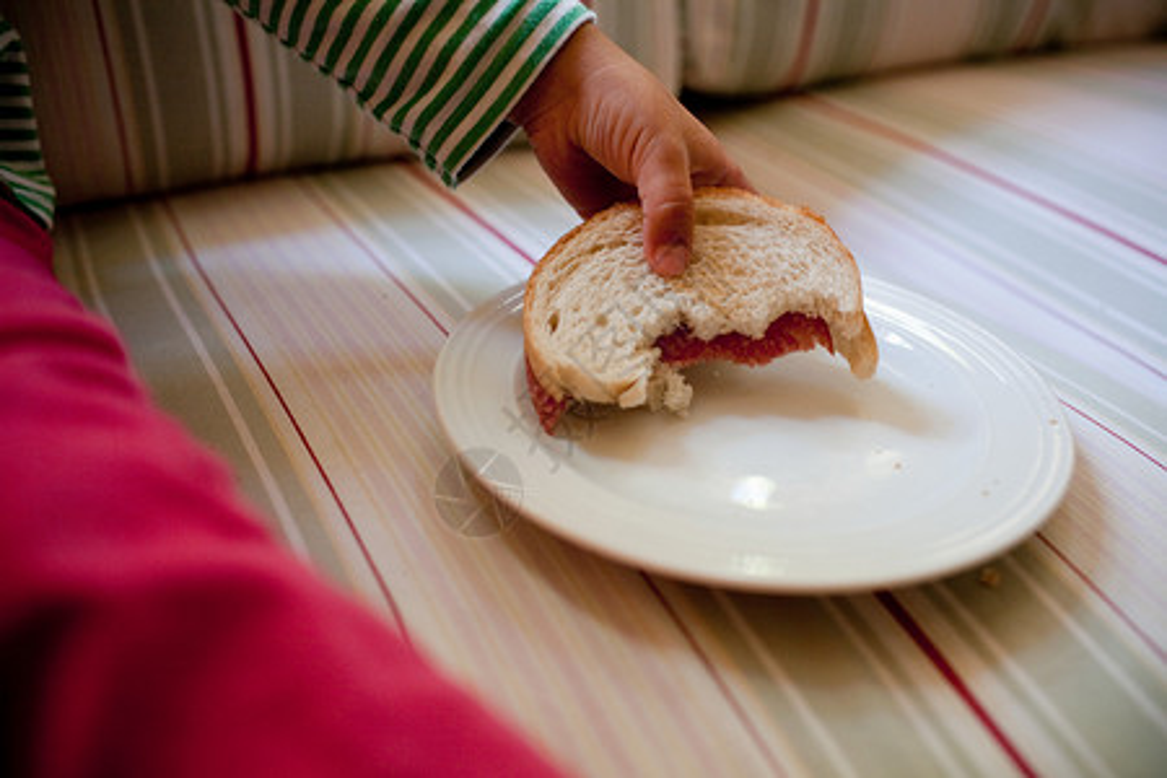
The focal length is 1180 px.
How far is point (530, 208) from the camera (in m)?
0.548
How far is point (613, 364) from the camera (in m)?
0.380
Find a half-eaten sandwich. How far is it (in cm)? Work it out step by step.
Position in the image: (688, 312)
Edge pixels: (525, 338), (857, 268)
Apparent size = √((857 - 525)² + (338 - 268)²) = 339 px
Actual size ≈ 11.7 cm
Depth = focal length × actual size / apparent size = 1180 × 11.7 / 339 = 40.7 cm
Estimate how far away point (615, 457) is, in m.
0.371
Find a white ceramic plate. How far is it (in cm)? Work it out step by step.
Position in the image: (779, 457)
Edge pixels: (452, 442), (1069, 462)
Apparent size = √((1069 - 452)² + (462 - 442)²) = 617 px
Actual size ≈ 19.3 cm
Depth = focal length × actual size / apparent size = 1180 × 19.3 / 617 = 36.9 cm
